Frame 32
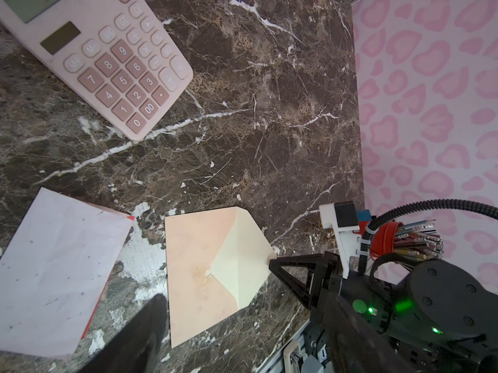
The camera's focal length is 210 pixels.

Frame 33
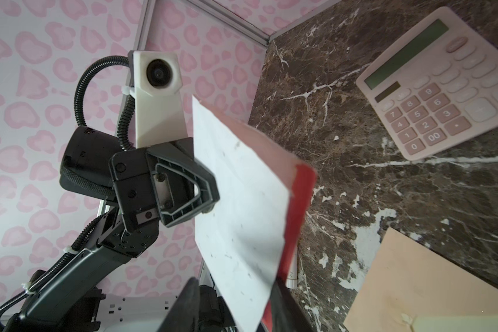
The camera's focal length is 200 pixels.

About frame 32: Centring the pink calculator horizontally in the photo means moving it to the right.
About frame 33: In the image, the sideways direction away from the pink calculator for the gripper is left.
